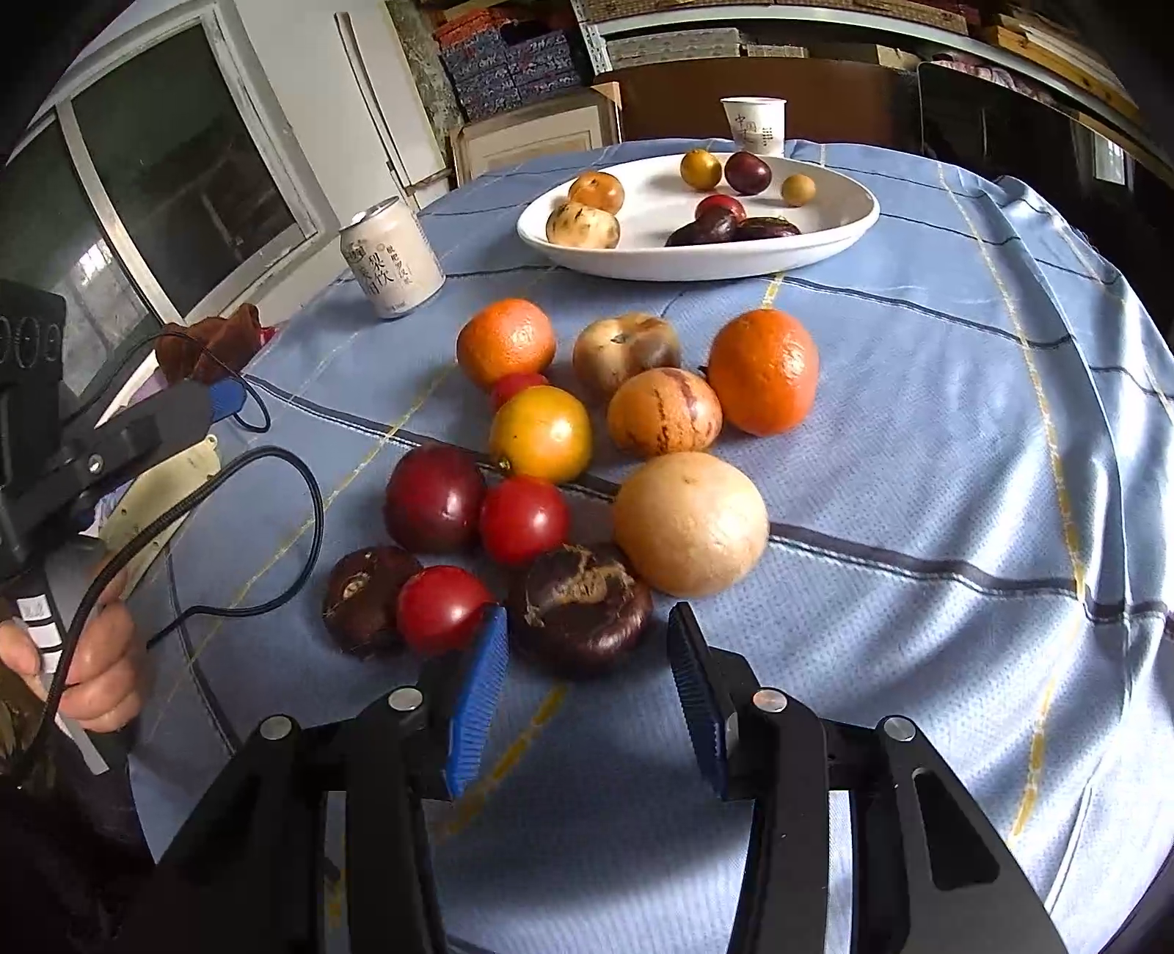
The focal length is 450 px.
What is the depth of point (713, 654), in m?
0.09
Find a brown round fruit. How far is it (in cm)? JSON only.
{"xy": [662, 412], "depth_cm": 13.7}
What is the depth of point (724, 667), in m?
0.09
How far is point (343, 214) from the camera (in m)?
1.08
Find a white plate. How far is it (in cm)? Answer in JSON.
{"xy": [658, 203], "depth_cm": 32.4}
